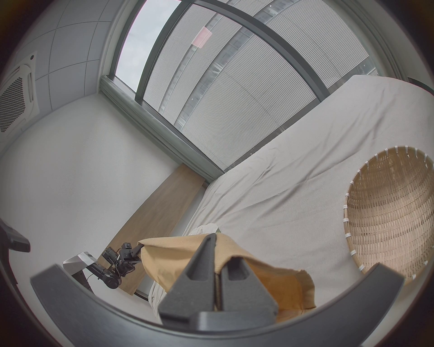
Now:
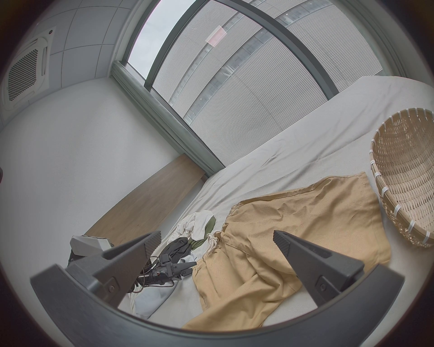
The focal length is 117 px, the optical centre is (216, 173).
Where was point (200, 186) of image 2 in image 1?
[202, 194]
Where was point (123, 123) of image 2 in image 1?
[120, 140]
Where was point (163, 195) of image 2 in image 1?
[168, 207]
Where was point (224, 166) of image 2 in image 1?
[222, 172]
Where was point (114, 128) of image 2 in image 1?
[111, 146]
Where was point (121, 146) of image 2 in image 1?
[121, 164]
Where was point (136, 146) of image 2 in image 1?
[136, 163]
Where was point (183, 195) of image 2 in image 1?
[187, 205]
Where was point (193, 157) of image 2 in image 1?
[192, 166]
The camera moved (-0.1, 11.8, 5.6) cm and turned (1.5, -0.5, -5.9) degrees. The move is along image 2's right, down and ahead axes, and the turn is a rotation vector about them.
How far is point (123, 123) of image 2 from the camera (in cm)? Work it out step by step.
Same point in image 1: (120, 140)
Lens distortion: too large to triangulate
Estimated depth ≈ 115.0 cm
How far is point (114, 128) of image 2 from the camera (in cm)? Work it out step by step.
Same point in image 1: (111, 146)
Lens distortion: too large to triangulate
Estimated depth ≈ 104.6 cm
